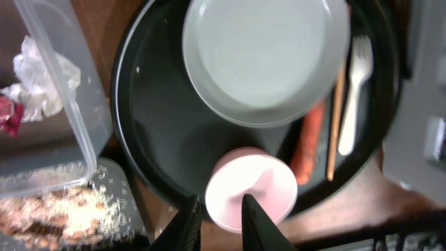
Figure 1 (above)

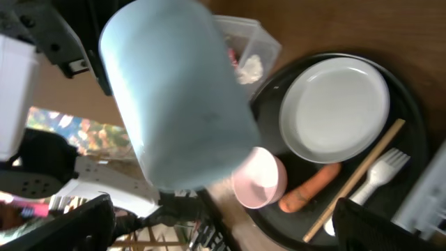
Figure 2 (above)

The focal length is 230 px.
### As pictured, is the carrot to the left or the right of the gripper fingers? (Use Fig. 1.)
right

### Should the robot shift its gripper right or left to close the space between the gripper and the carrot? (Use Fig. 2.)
right

